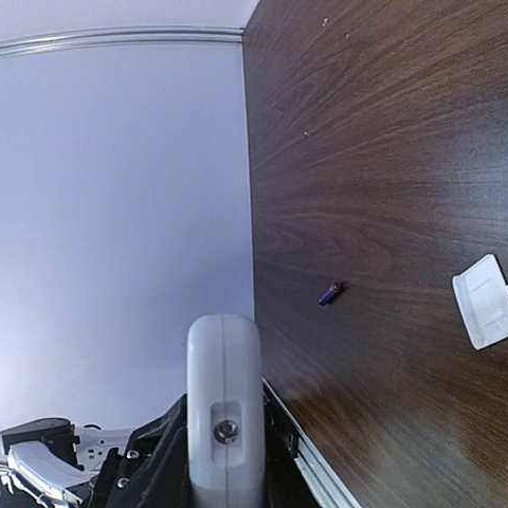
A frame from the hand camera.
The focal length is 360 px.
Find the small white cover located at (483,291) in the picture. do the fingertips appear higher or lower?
Lower
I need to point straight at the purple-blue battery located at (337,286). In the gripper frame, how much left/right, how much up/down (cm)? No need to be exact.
Right by 12 centimetres, down by 9 centimetres
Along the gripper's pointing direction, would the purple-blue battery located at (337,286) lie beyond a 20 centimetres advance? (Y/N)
Y
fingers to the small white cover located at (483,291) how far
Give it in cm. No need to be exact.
18 centimetres
